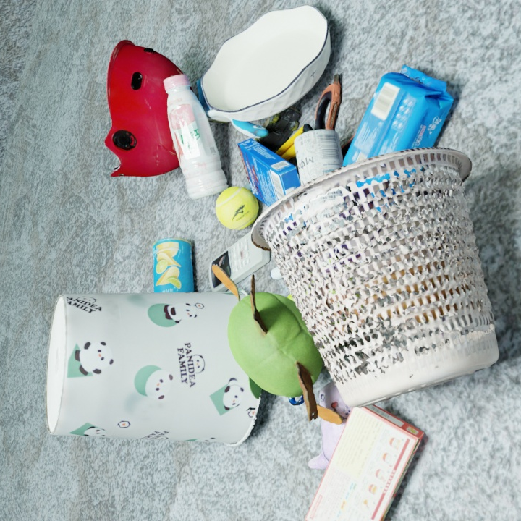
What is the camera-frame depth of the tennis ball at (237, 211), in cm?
100.8
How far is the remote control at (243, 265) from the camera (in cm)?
102.8
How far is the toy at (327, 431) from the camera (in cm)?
76.9
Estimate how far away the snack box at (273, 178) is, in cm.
91.5
